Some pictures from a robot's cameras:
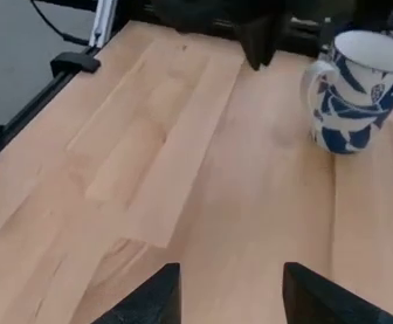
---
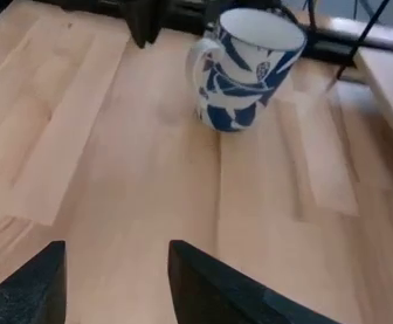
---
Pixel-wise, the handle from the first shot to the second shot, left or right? left
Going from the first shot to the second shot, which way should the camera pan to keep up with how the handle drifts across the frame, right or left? left
